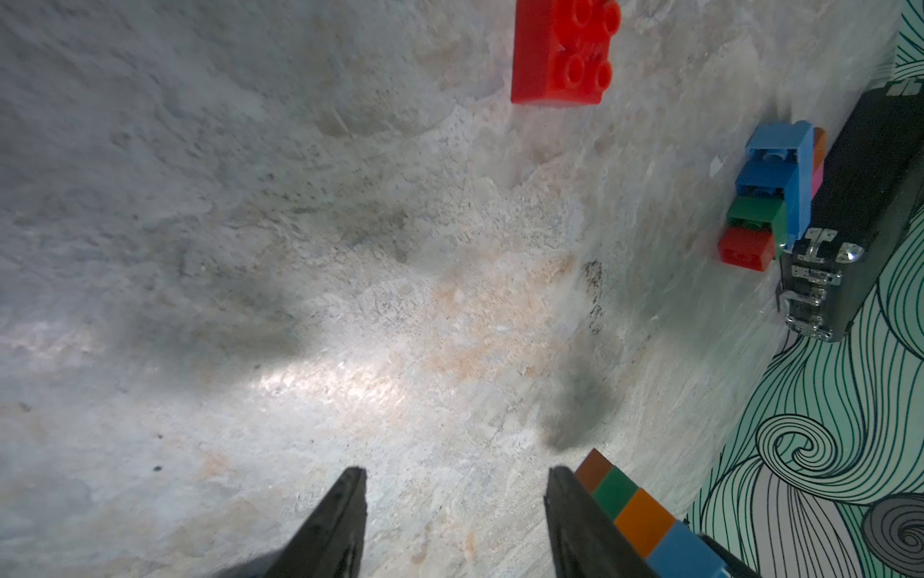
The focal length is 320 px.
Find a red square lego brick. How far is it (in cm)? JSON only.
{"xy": [563, 71], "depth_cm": 11.1}
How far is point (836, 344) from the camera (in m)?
0.59
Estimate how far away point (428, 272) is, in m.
0.13
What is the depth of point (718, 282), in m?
0.32
